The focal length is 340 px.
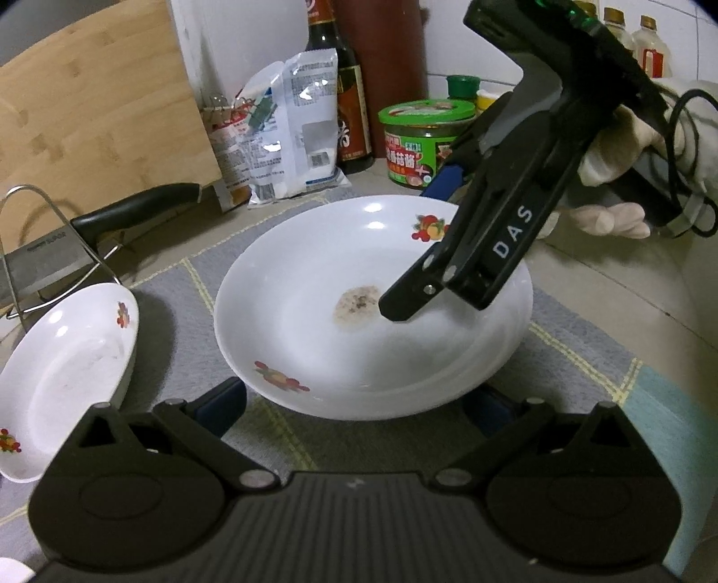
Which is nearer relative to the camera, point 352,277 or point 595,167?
point 595,167

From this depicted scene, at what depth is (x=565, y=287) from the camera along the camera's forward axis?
7.80 inches

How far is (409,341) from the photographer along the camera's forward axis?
176mm

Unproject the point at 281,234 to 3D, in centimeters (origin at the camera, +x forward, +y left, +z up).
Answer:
(22.2, 5.1, 4.5)

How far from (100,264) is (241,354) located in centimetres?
20.8

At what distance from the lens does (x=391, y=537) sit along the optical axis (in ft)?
0.147

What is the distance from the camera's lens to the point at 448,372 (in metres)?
0.152

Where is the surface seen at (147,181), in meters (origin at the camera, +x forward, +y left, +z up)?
(0.255, 0.194, 0.111)

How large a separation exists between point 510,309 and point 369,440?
91 mm

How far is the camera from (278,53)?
33.6cm

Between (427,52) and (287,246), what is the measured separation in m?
0.360

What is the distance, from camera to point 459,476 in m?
0.061

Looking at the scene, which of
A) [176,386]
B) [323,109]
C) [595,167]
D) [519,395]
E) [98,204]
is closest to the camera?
[595,167]

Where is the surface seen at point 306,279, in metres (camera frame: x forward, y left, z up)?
(0.214, 0.031, 0.013)

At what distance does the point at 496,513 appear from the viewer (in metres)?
0.047

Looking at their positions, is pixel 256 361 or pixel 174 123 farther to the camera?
pixel 174 123

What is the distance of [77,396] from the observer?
0.175 meters

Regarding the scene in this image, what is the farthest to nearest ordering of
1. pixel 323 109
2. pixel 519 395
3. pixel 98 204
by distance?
pixel 323 109 > pixel 98 204 > pixel 519 395

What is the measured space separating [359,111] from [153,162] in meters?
0.223

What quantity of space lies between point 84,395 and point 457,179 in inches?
12.18

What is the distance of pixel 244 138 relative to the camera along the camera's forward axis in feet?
0.968

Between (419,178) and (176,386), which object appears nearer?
(176,386)

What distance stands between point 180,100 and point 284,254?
207mm
